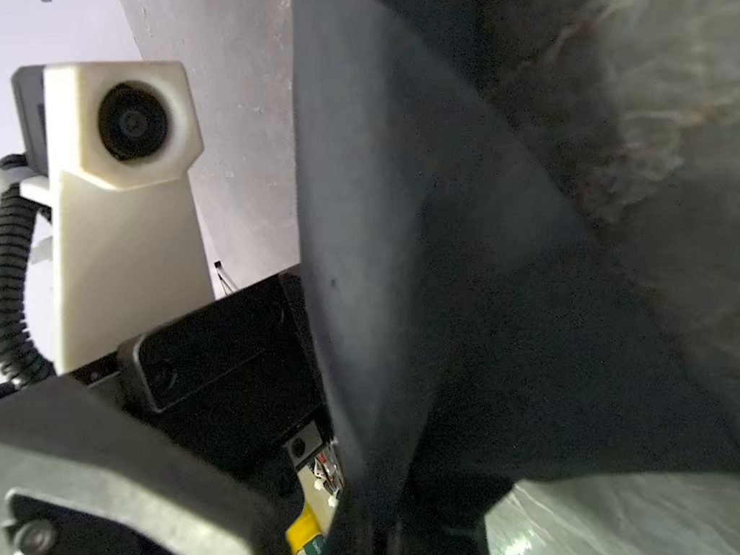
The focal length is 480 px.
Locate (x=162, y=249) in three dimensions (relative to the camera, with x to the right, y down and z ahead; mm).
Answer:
(-63, -9, 149)

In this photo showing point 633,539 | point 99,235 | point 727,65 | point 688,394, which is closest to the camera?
point 727,65

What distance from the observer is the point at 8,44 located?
20.81 inches

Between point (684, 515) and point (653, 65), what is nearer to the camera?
point (653, 65)

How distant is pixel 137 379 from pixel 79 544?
0.128 feet

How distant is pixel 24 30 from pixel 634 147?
0.680 metres

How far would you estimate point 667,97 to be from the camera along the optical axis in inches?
2.37

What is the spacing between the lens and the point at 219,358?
0.150 metres

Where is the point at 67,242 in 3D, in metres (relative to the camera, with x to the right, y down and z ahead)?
(-0.081, -0.009, 0.131)

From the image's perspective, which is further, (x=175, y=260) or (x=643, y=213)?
(x=175, y=260)

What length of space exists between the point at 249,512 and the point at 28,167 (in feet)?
0.421

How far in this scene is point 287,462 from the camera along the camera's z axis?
161mm

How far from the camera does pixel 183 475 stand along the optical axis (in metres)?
0.082

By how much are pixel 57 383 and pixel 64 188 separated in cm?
4.7

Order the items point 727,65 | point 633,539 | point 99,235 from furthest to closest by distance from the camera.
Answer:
point 99,235
point 633,539
point 727,65

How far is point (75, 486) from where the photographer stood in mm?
89

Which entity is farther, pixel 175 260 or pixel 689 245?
pixel 175 260

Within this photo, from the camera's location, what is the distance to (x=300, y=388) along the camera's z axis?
171 millimetres

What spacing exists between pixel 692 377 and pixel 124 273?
0.140m

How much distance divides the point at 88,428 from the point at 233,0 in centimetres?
16.2

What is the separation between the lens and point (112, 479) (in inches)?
3.35

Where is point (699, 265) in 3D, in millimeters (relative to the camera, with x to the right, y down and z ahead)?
(46, -2, 68)

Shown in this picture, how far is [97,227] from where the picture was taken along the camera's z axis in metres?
0.135
